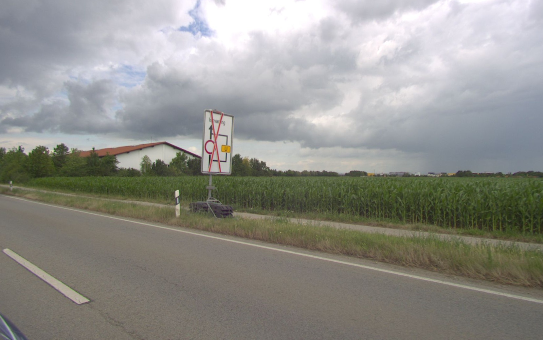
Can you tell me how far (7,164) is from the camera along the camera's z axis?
65.3m

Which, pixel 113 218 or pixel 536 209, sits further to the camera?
pixel 113 218

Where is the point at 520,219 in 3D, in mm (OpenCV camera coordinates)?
(8180, 1566, 10849)

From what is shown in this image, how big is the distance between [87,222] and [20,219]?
2.58 m

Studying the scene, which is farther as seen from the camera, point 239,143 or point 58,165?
point 58,165

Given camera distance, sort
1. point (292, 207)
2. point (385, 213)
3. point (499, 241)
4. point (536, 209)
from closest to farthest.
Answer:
point (499, 241) → point (536, 209) → point (385, 213) → point (292, 207)

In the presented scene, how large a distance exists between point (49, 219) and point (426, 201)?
13.7 m

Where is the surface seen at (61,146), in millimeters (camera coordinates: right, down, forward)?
(-42412, -4574, 65451)

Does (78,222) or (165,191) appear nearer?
(78,222)

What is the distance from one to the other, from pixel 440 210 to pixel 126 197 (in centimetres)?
2342

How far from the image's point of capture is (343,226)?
40.8 ft

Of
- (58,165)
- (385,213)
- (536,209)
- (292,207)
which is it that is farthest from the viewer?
(58,165)

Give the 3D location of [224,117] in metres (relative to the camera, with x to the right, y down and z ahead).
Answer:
(-1.61, -1.74, 11.15)

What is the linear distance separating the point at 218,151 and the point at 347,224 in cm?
562

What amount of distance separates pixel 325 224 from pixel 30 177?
61481mm

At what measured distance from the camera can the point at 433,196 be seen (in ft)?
41.0

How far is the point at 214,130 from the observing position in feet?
35.5

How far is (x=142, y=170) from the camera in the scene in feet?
243

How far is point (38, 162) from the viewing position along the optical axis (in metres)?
55.8

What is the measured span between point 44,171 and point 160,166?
2280 centimetres

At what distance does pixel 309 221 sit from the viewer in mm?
13586

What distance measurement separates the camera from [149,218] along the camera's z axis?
1115 cm

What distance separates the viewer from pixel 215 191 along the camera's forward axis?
19.8 m
